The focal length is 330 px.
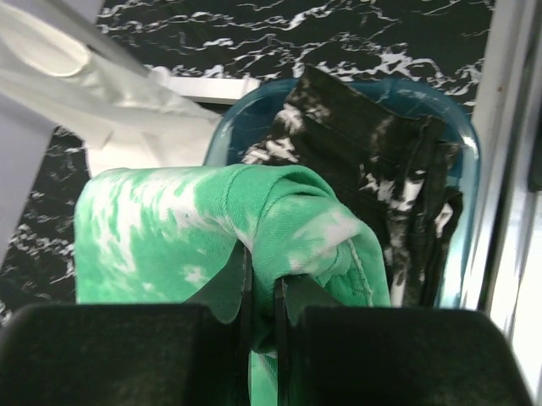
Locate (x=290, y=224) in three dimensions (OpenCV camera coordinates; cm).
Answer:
(0.6, 0.6, 10.3)

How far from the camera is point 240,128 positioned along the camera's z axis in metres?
0.35

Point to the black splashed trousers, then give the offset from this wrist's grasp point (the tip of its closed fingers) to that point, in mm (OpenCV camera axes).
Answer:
(381, 169), offset (100, -52, 145)

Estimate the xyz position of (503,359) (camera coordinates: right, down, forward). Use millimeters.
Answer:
(22, 15, 31)

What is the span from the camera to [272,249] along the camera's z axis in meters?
0.10

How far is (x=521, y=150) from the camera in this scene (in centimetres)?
30.6

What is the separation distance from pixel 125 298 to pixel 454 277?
0.22 meters

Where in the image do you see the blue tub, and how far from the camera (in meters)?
(246, 127), 0.355 meters

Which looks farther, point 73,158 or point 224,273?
point 73,158

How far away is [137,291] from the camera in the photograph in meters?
0.18

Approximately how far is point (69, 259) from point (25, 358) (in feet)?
1.93

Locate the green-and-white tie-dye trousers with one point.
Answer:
[169, 228]

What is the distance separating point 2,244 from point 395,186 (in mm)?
693

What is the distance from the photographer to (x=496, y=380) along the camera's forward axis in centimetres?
3.0

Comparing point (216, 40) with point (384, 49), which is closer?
point (384, 49)

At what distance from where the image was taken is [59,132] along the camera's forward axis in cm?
63.0

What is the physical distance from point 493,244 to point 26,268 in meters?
0.69

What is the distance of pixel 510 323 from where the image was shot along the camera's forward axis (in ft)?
0.91

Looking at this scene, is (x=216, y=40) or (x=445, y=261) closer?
(x=445, y=261)

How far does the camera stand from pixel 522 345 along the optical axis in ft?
0.89
